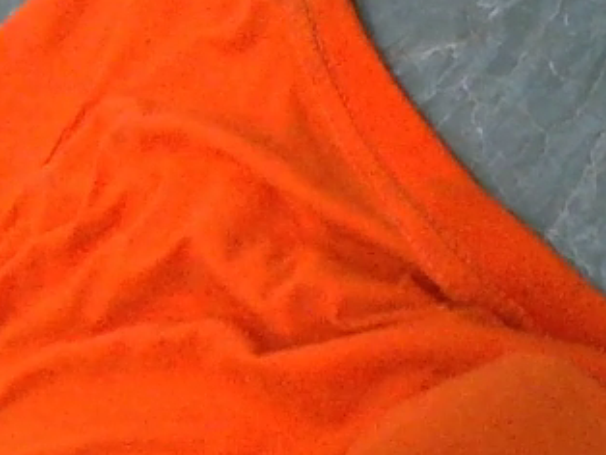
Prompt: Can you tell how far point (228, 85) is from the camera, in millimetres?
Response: 303

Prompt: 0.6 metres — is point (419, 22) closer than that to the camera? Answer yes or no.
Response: yes

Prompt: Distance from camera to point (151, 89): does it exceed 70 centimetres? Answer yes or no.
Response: no

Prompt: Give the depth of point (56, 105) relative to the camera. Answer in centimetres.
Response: 36.8

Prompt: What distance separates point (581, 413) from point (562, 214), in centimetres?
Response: 9.8

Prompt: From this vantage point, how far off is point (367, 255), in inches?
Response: 9.5

